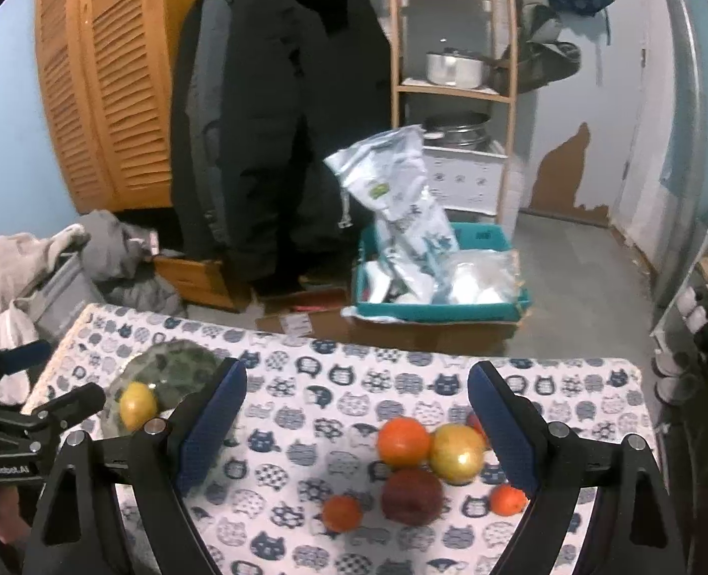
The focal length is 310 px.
What distance is there between the yellow fruit near (137, 403) and the point at (464, 371) in metres? 0.49
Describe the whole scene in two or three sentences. Black gripper arms reach over a table covered with a cat-patterned cloth, where several round fruits lie and a green dish holds a yellow one. Behind the table are dark hanging coats, a louvered wooden cabinet, and a teal bin with plastic bags in it. A shelf with metal pots stands near a door with a worn brown patch.
Which is at a greater distance from the camera, the yellow fruit near (137, 403) or the point at (493, 245)? point at (493, 245)
How far does the point at (573, 86) lie from the point of view of this shot in metres? 0.98
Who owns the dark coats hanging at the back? The photo can't tell us that.
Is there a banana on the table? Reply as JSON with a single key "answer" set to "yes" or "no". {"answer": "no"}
